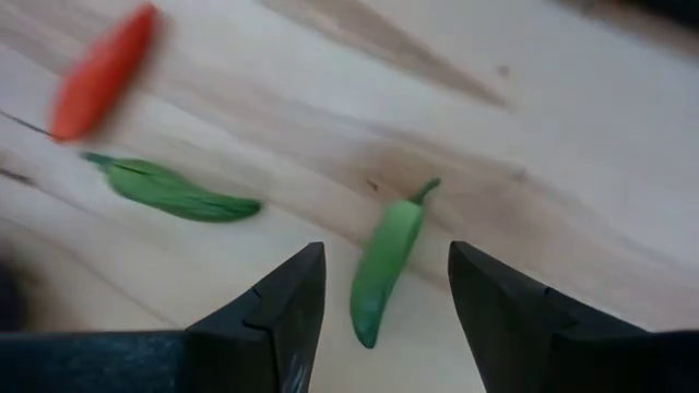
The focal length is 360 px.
### Along the approach axis only, how far from the fingertips to the small green chili seen at (384, 268)? Answer in cm.
1.5 centimeters

### Relative to my gripper, is the red chili seen at (104, 71) on the left or the right?
Left

### gripper pushed 9 centimeters where it points... still short of the red chili seen at (104, 71)?
No

### What is the two-direction offset between the gripper axis and the green pod? Answer in cm.
Left by 7.5 centimeters, up by 1.3 centimeters

### Up or down, in the image from the gripper's camera, to point the fingers at the small green chili seen at (384, 268)?
Down

### How far in the gripper's pointing direction does the green pod lie beyond the fingertips? Answer in cm.
2.4 centimeters

